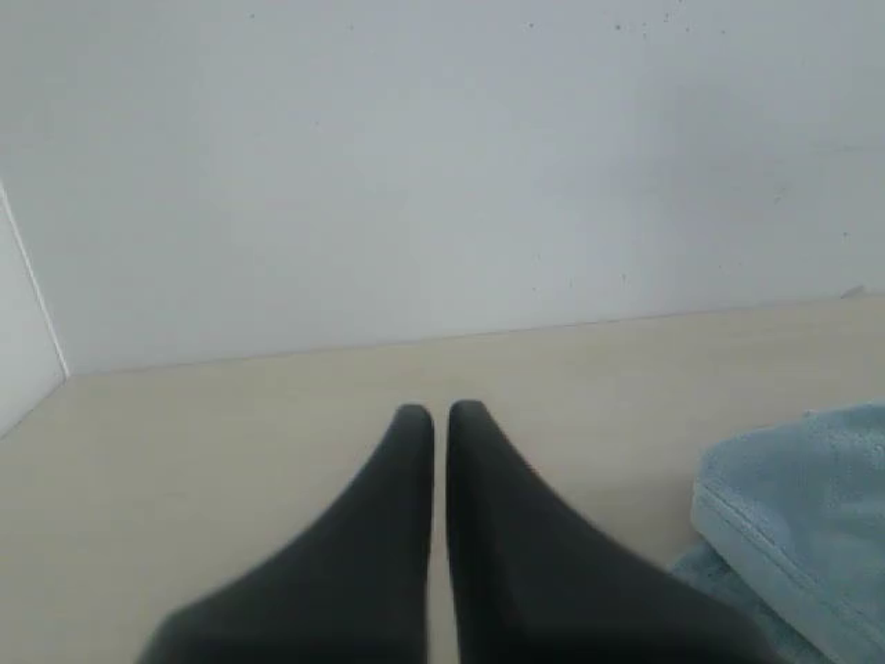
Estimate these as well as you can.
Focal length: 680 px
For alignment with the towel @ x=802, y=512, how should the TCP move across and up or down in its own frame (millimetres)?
Go 205 millimetres to the right and 178 millimetres down.
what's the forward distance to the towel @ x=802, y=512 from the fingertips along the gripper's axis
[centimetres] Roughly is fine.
22 centimetres.
